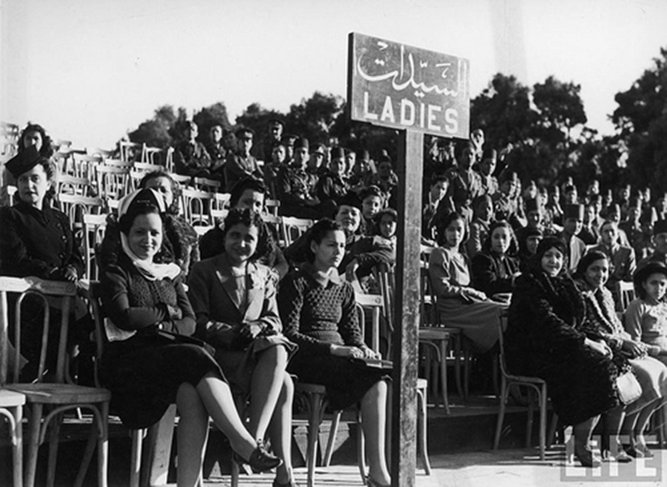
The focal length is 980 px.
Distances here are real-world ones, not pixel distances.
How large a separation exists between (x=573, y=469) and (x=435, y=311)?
5.07 feet

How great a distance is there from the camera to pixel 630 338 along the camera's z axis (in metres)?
6.11

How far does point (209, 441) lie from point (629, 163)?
61.4 feet

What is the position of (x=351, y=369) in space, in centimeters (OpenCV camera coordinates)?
(8, 55, 429)

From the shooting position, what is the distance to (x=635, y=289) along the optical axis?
6555mm

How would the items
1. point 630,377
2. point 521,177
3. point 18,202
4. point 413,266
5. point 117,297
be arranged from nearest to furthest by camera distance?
point 413,266 < point 117,297 < point 18,202 < point 630,377 < point 521,177

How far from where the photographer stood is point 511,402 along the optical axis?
6.36m

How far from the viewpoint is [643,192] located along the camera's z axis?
1900 centimetres

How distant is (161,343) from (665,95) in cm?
2013

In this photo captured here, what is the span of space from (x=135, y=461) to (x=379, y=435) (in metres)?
1.06

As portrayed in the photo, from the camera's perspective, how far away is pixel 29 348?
417cm

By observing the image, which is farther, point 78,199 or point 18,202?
point 78,199

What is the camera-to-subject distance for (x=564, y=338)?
5.49 m

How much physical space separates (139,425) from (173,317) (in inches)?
17.7

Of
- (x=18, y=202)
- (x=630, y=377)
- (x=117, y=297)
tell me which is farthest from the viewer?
(x=630, y=377)

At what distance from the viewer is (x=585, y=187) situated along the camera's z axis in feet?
72.2

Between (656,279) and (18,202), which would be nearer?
(18,202)

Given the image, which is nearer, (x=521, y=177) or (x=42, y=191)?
(x=42, y=191)

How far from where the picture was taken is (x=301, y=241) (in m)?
5.67

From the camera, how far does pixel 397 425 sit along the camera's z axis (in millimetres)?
3035

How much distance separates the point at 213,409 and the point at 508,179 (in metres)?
7.37

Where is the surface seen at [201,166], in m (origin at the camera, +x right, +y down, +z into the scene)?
(-1.38, -0.81, 10.23)

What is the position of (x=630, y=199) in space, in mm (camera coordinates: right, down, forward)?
(4776, -713, 15727)
